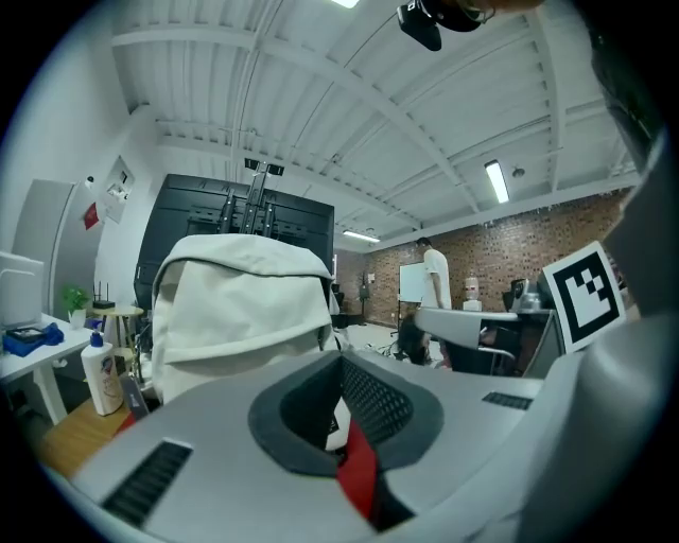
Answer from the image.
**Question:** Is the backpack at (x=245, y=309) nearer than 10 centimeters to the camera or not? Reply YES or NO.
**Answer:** NO

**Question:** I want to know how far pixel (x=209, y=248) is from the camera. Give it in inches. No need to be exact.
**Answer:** About 8 inches from the camera.

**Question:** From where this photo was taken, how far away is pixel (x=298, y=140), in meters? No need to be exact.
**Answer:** Close to 1.88 meters.

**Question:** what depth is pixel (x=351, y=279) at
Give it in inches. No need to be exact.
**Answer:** It's about 205 inches away.

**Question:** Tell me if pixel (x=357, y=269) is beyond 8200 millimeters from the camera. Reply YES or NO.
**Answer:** NO

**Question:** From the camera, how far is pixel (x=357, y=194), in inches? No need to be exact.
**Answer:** It's roughly 124 inches from the lens.

